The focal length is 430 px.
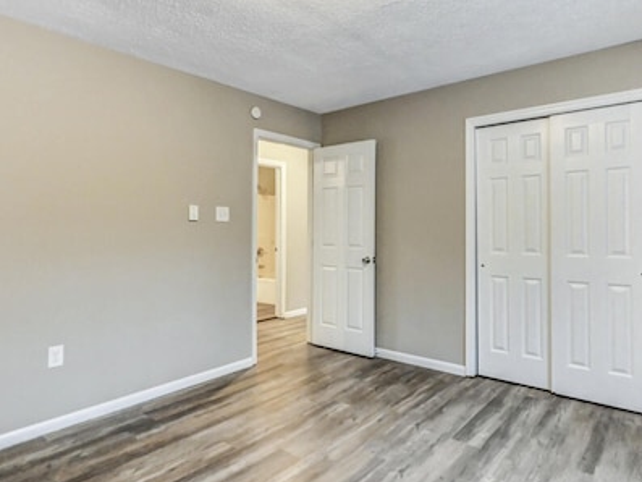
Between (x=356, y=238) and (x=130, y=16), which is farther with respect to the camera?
(x=356, y=238)

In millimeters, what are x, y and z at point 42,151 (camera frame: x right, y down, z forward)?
(-1650, -542, 2693)

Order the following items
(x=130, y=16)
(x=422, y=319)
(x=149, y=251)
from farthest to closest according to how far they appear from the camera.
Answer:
(x=422, y=319) → (x=149, y=251) → (x=130, y=16)

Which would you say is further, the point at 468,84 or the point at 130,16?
the point at 468,84

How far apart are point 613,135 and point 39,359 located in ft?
12.8

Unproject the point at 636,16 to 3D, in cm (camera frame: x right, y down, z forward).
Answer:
(183, -129, 233)

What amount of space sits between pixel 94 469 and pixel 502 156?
3302 mm

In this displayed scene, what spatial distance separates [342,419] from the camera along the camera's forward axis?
9.13ft

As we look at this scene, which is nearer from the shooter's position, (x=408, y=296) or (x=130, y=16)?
(x=130, y=16)

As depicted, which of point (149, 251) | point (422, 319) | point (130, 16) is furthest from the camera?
point (422, 319)

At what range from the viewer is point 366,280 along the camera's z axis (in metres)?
4.09

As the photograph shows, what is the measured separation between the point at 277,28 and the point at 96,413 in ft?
8.88

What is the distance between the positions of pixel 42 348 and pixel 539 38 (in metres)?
3.62

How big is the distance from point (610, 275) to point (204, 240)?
9.76ft

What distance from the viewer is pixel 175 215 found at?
10.9 feet

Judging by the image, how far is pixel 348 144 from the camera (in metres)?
4.16

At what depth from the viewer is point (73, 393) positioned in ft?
9.39

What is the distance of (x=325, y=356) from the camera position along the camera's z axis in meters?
4.15

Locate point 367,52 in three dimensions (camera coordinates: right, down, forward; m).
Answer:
(0.34, -1.30, 2.93)

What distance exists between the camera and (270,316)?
604 centimetres

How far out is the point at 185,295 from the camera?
135 inches

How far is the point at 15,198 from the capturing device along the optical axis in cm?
260

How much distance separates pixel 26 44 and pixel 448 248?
320 centimetres
